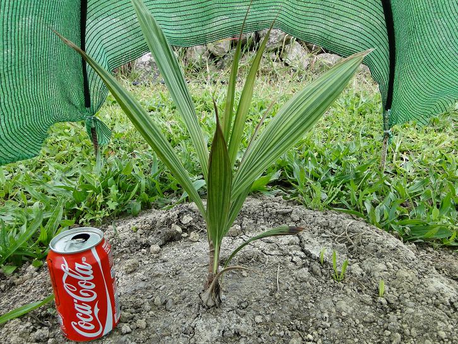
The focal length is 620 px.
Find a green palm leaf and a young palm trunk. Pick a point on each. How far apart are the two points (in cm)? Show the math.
Green palm leaf: pixel (144, 127), depth ≈ 59.7 cm
Young palm trunk: pixel (211, 281), depth ≈ 70.4 cm
Gap across the image ≈ 17.9 cm
Depth gap = 70.4 − 59.7 = 10.7 cm
Straight-line distance = √(gap across the image² + depth gap²) = √(17.9² + 10.7²) = 20.9 cm
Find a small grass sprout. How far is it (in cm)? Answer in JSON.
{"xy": [342, 269], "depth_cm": 76.6}
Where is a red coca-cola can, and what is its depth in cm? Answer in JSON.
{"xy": [84, 284], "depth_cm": 64.7}
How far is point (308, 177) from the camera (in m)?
1.019
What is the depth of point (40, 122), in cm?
86.0
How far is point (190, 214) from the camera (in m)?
0.907
